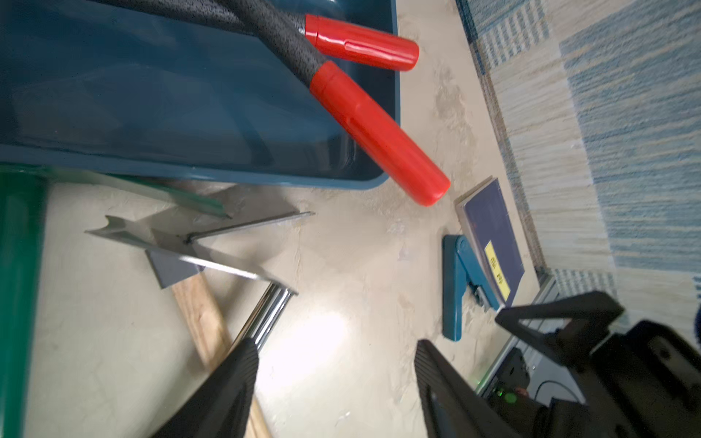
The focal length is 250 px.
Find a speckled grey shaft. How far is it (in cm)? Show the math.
Position in the image: (286, 43)
Edge pixels: (265, 44), (288, 21)
Apparent span = sqrt((288 - 265)**2 + (44 - 21)**2) = 33 px
Real span ~ 2.2 cm
Depth = focal length * real span / apparent span = 250 * 2.2 / 33 = 16.7 cm
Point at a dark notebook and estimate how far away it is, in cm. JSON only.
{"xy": [483, 213], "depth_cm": 42.2}
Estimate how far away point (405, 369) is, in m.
0.322
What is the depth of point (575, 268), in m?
0.523
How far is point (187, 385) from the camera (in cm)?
20.7
